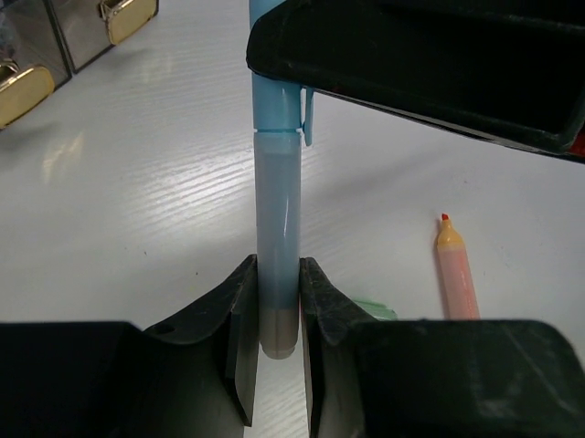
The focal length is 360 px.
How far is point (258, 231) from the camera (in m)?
0.115
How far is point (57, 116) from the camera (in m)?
0.214
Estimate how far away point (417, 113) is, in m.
0.087
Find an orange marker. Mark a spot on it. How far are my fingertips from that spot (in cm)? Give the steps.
Where the fingertips would meet: at (281, 263), depth: about 14.9 cm
Orange marker: at (462, 303), depth: about 27.1 cm
Ahead = object depth - fingertip depth = 27.1 - 14.9 = 12.2 cm
Right of the fingertips: about 13.3 cm
Down from the fingertips: about 4.4 cm
Distance = sqrt(ahead^2 + right^2 + down^2) = sqrt(12.2^2 + 13.3^2 + 4.4^2) = 18.6 cm
